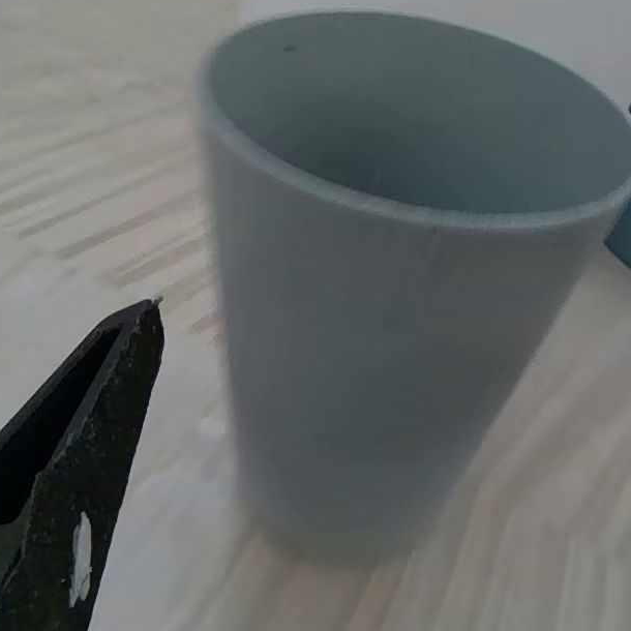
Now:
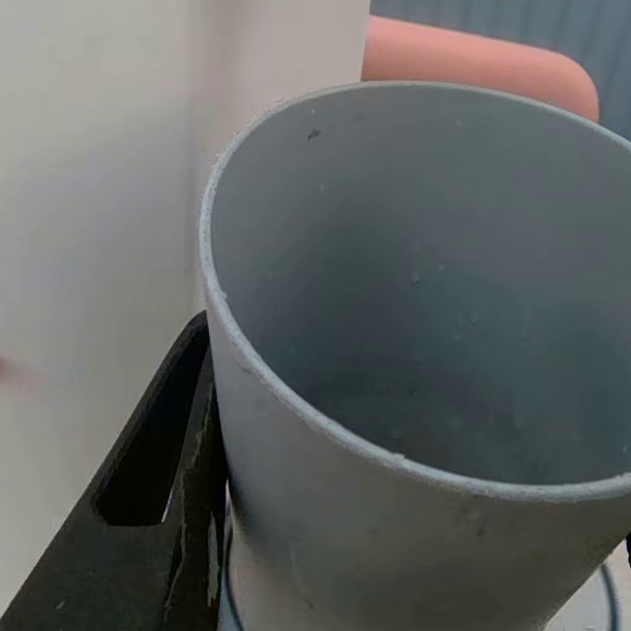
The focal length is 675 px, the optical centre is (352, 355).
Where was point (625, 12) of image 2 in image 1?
out of view
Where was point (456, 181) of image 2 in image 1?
out of view
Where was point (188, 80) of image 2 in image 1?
out of view
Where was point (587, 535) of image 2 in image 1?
on the gripper
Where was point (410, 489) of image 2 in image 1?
on the gripper
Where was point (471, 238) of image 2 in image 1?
out of view
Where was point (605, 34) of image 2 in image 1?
out of view
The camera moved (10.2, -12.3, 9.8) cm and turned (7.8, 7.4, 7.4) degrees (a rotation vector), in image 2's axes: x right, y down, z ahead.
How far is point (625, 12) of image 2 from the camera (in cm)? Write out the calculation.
Same point in image 1: out of view, so can't triangulate
Depth by eye ≈ 112.2 cm
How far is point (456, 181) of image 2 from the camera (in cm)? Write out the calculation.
Same point in image 1: out of view, so can't triangulate
Depth by eye ≈ 13.7 cm
